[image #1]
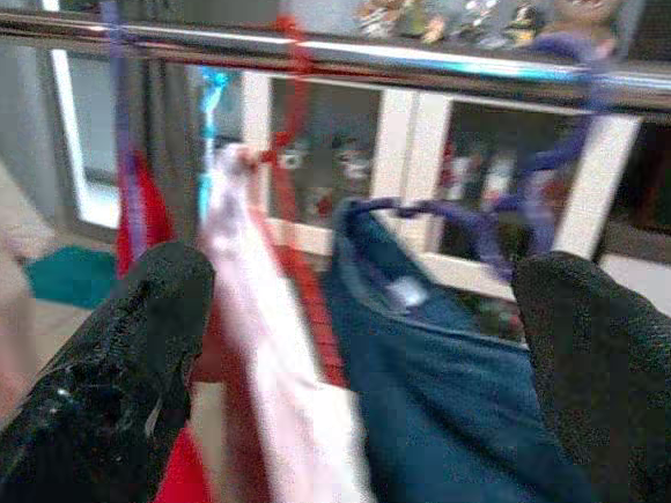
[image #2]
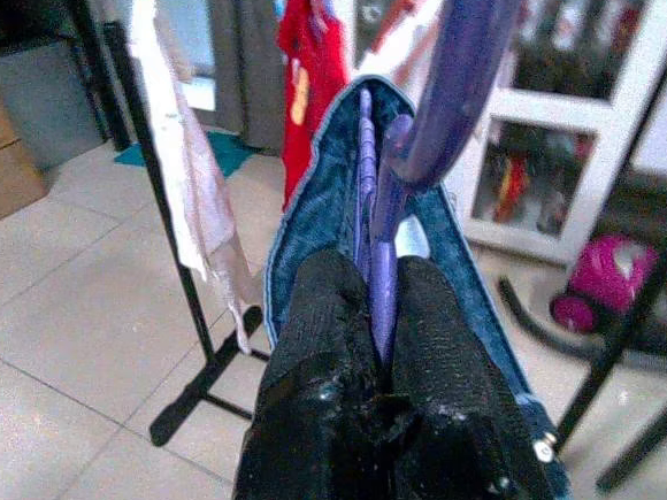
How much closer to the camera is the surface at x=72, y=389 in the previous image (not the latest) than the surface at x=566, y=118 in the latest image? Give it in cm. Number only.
93.3

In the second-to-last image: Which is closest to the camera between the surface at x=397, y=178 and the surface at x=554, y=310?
surface at x=554, y=310

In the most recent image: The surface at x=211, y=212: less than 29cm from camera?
Nope.

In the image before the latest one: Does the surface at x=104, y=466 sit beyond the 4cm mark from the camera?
Yep.

